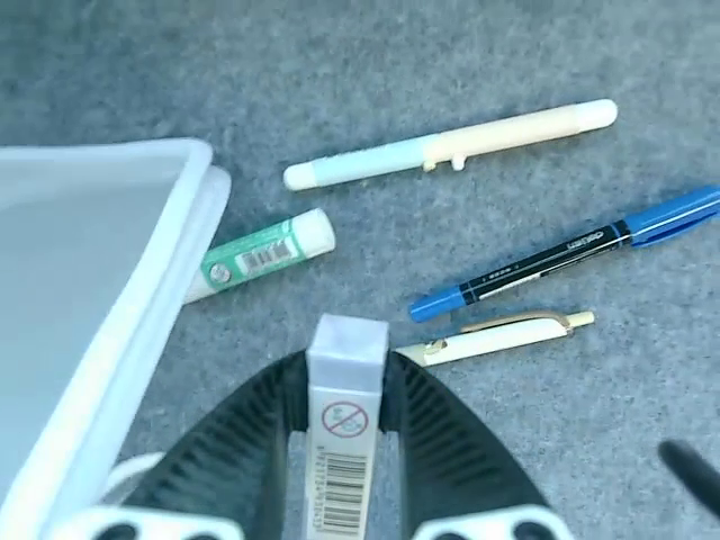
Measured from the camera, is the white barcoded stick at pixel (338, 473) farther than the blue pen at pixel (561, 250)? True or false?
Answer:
false
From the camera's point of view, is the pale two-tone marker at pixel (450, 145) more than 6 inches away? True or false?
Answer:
true
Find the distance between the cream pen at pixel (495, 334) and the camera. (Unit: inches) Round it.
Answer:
approximately 9 inches
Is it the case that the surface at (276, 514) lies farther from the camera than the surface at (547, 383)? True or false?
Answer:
false
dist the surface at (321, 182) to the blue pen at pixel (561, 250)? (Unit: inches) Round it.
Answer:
approximately 4 inches
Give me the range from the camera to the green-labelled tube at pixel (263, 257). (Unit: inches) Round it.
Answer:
approximately 9 inches
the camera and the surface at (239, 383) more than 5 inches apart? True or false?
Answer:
true
